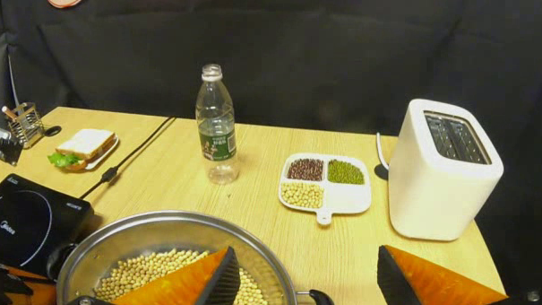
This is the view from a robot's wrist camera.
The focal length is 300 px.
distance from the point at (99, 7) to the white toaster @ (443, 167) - 89.6 centimetres
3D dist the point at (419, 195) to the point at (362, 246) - 11.7 centimetres
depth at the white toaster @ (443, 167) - 28.7 centimetres
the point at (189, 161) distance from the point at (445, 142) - 45.6 centimetres
